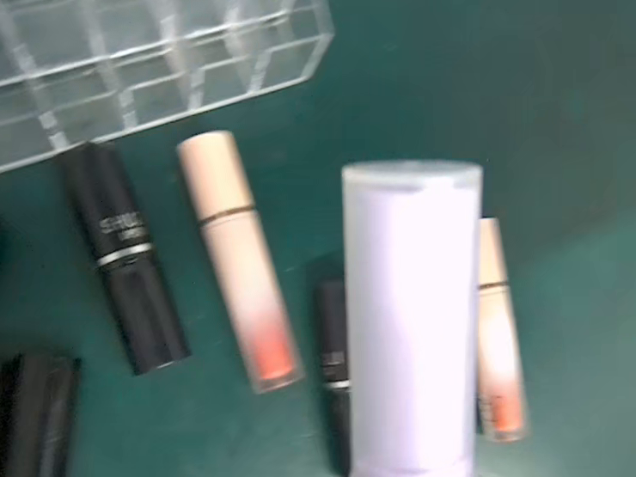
depth of point (351, 65)
26.0 cm
Compute the depth of the pale lilac lipstick near (409, 403) in camera coordinates.
6.8 cm
Give me the range from the camera to point (94, 82).
23.2 cm
What's the distance to point (596, 237) from the camera position?
27.6 cm
How far does the camera sit from point (155, 338)?
21.0 cm
What's the camera's distance to point (582, 277)?
27.0 cm
